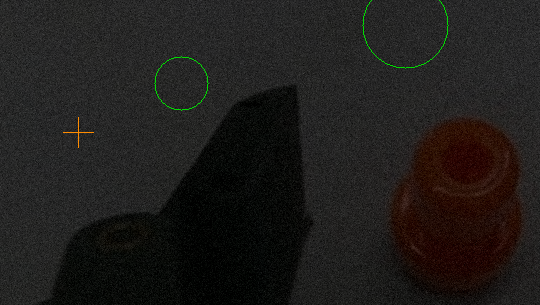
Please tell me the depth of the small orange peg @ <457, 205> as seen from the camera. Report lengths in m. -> 0.092
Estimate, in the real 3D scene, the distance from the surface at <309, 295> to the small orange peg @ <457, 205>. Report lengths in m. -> 0.044
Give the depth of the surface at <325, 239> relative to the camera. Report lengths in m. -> 0.128
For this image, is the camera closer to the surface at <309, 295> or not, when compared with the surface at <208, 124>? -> yes
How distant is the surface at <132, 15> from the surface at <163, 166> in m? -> 0.046
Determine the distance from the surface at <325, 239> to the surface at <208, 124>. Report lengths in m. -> 0.040
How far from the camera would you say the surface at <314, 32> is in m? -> 0.155
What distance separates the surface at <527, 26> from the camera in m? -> 0.143
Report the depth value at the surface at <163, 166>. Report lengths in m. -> 0.145
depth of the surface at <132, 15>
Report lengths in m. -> 0.168
